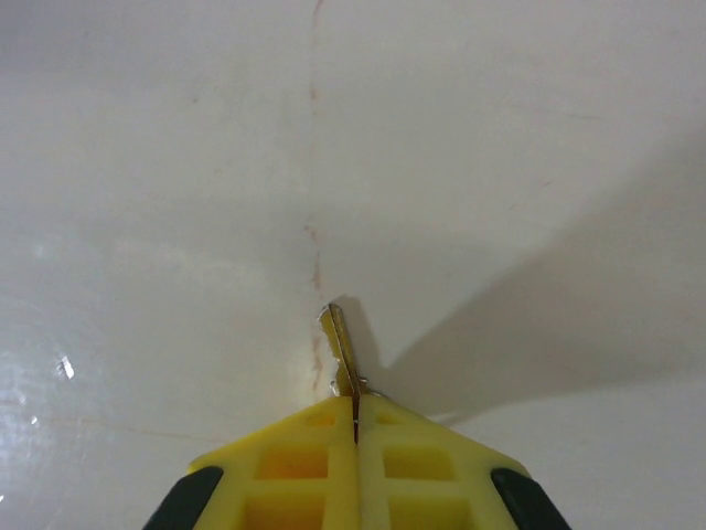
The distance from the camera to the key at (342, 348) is 9.0 cm.
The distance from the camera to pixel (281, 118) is 7.6 cm.
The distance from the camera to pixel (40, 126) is 8.1 cm.
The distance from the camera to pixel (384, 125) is 7.5 cm.
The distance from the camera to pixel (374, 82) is 7.3 cm.
